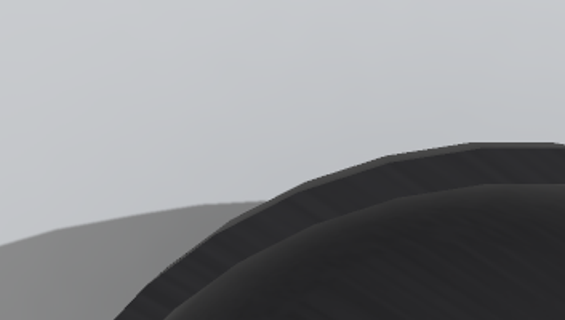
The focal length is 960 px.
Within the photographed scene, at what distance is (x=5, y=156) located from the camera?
0.096m

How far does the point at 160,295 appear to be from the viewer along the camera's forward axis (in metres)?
0.075

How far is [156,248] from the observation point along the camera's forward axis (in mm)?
101

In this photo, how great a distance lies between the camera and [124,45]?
9.2 centimetres
